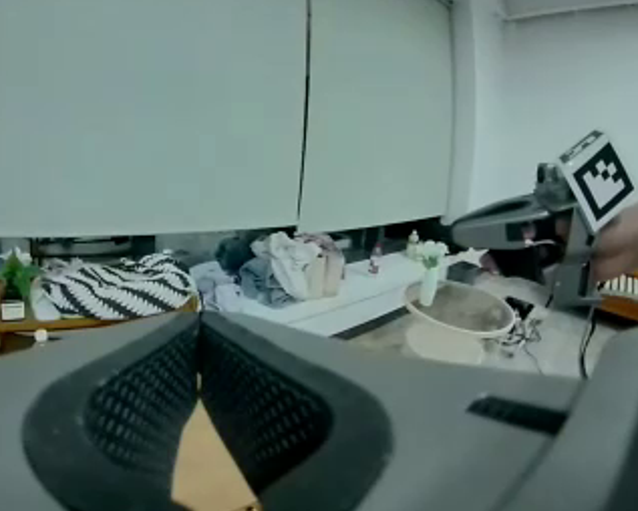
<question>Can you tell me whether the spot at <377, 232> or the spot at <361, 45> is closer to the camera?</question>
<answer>The spot at <361, 45></answer>
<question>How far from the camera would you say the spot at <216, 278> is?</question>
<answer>156cm</answer>
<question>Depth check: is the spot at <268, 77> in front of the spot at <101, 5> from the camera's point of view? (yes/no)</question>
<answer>No</answer>
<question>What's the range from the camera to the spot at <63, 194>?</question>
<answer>91cm</answer>
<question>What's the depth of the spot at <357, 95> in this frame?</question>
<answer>183cm</answer>
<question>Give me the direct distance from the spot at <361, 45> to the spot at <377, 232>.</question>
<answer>134cm</answer>
